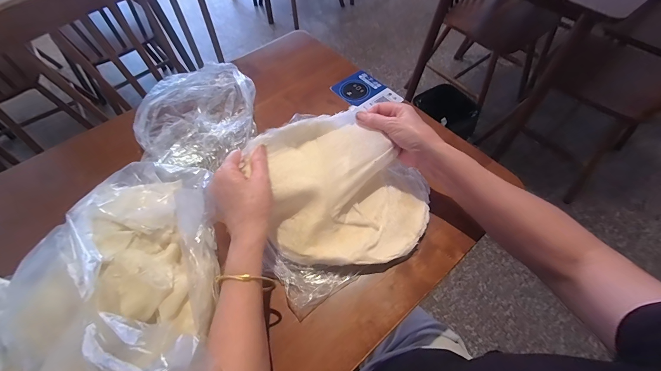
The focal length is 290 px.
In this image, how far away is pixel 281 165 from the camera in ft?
1.288

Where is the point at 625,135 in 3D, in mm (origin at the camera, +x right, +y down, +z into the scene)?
(1249, -211, 1227)

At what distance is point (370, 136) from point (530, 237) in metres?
0.236

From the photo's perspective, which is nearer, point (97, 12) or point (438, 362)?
point (438, 362)

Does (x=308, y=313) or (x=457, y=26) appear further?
(x=457, y=26)

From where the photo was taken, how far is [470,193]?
1.242 feet

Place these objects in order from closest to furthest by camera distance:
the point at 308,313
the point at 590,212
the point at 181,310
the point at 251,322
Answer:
the point at 251,322
the point at 181,310
the point at 308,313
the point at 590,212

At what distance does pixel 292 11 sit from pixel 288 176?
2.079 metres

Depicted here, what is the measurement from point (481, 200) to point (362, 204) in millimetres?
154

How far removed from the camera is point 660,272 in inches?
42.42

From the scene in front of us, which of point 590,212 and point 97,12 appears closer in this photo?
point 97,12

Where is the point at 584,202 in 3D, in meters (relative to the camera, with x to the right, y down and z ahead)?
(1.051, 0.071, 1.201)

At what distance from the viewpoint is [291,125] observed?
0.392m

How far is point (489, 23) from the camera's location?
1536 millimetres

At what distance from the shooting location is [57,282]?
0.301 metres

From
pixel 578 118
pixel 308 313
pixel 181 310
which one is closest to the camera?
pixel 181 310

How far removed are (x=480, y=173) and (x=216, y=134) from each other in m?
0.417

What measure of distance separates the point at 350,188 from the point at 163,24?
691mm

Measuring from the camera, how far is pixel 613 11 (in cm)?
123.4

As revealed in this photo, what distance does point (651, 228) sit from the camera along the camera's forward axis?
1.124 m

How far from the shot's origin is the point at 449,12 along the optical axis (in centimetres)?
127.6

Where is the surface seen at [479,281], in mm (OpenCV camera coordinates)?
(567, 365, 1101)

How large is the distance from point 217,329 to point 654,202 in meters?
1.689
